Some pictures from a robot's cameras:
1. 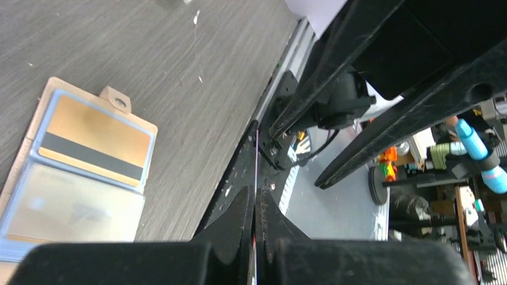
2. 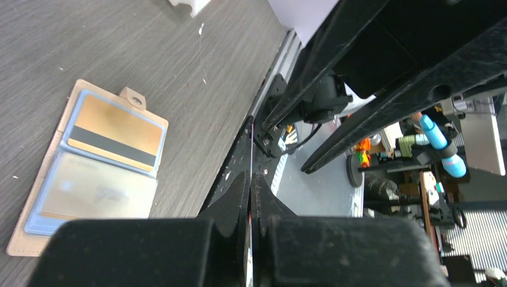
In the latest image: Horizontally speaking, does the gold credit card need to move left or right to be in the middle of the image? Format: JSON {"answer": "right"}
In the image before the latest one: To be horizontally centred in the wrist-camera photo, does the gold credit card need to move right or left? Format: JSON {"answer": "right"}
